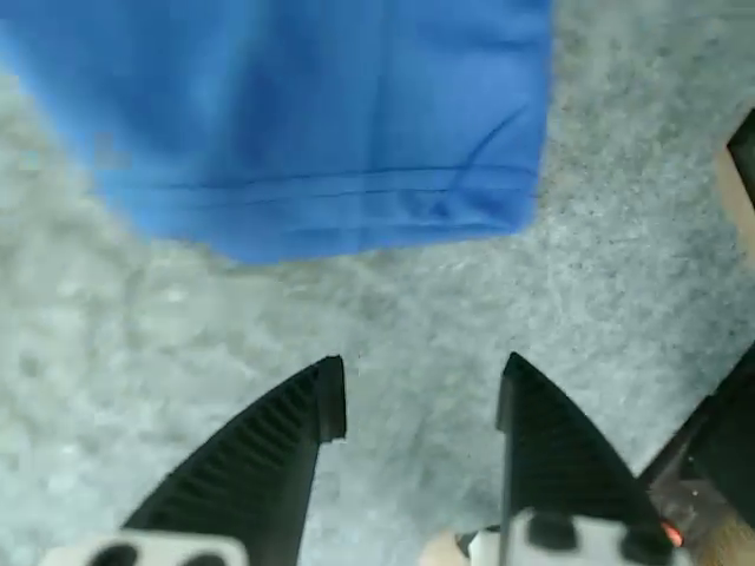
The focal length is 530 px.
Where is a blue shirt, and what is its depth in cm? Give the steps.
Position in the image: (319, 105)
Edges: (60, 131), (545, 131)
Apparent size = 545 - 60 = 485 px
Actual size ~ 15.5 cm
Distance = focal length * actual size / apparent size = 530 * 15.5 / 485 = 16.9 cm
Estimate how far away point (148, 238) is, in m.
0.183
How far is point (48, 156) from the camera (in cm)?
17.5
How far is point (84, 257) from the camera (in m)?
0.185
